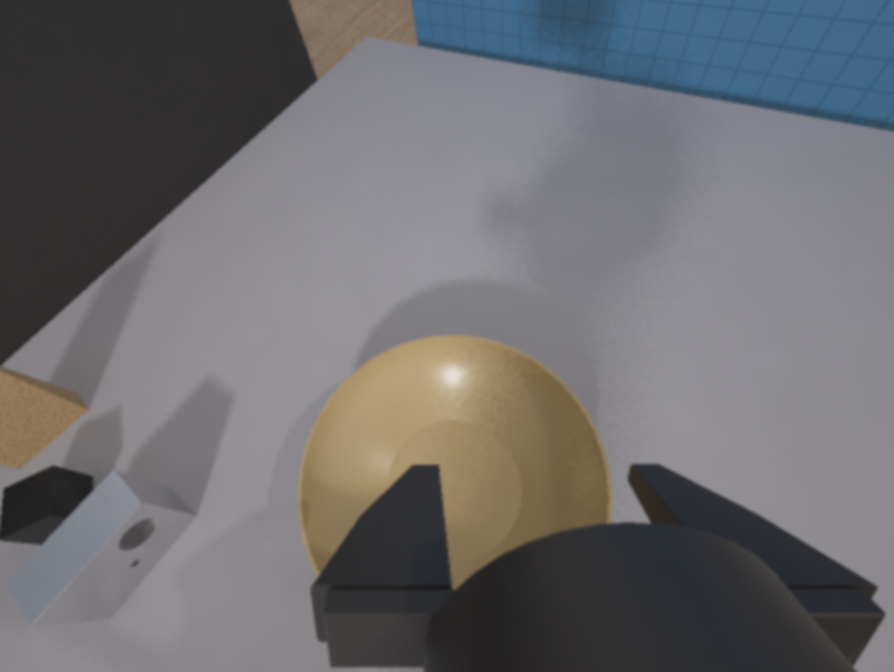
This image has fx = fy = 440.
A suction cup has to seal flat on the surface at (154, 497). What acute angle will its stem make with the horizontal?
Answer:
about 0 deg
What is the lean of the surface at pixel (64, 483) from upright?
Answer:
about 0 deg
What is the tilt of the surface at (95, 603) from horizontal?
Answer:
about 90 deg
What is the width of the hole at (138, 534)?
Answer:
about 2.0 centimetres
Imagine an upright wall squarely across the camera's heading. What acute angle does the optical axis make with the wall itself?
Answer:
about 30 deg
